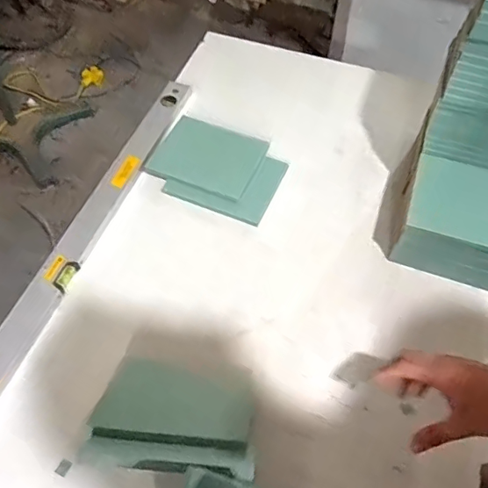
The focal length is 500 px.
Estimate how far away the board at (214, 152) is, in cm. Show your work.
Opposite edges: (160, 142), (255, 173)
True size ~ 18.9 cm
Size in the image = sqrt((255 - 160)**2 + (173 - 142)**2) = 100 px
Distance = focal length * true size / size in the image = 500 * 18.9 / 100 = 94.5 cm
